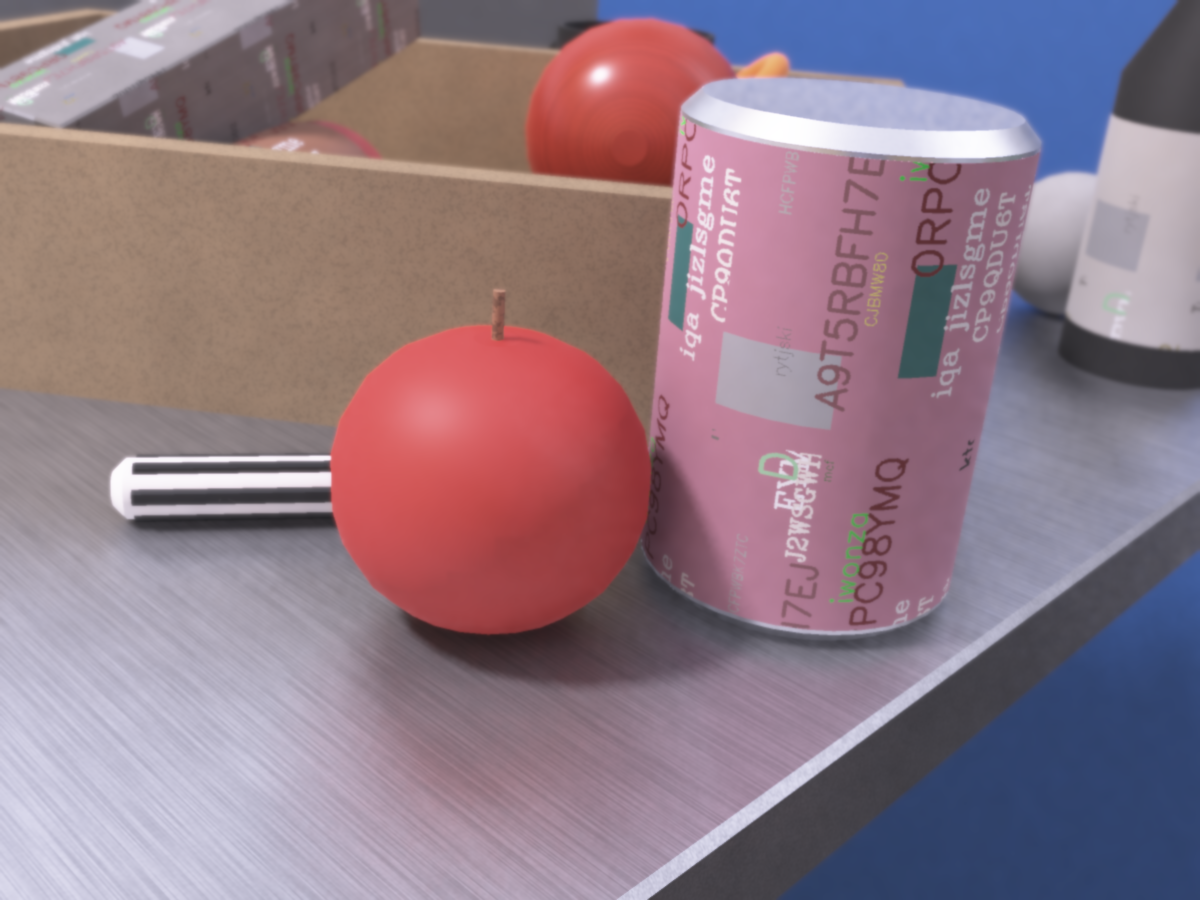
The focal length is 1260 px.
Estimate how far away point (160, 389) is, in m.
0.365
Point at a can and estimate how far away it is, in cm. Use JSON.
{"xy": [829, 347], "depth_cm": 24.4}
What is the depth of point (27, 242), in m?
0.352
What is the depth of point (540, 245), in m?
0.334
